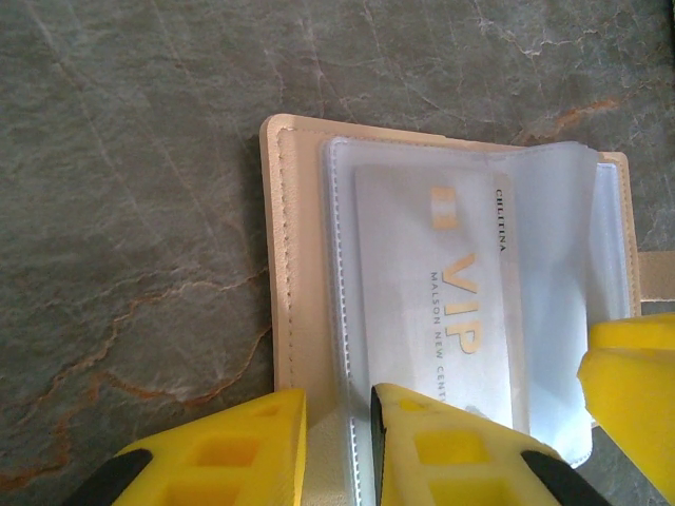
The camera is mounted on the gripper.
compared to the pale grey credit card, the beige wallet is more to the left in this shot.
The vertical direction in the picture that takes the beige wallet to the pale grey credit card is down.
